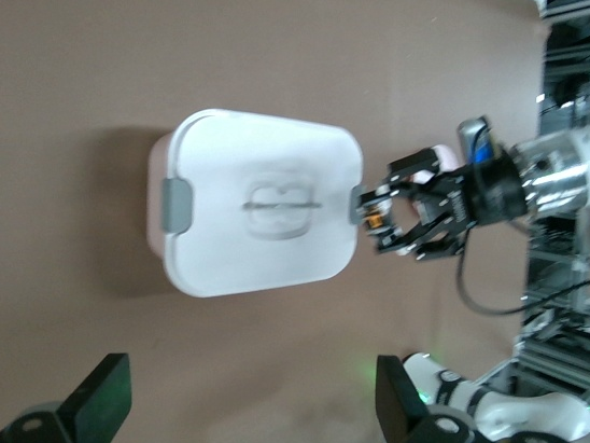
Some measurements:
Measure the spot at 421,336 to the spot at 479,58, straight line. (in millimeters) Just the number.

765

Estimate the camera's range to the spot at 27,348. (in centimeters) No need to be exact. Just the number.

54

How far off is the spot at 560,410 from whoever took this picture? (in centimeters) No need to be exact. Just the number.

84

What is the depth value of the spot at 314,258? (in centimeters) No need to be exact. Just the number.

64

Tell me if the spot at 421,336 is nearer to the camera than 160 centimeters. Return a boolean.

true

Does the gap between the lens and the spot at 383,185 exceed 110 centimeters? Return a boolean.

false

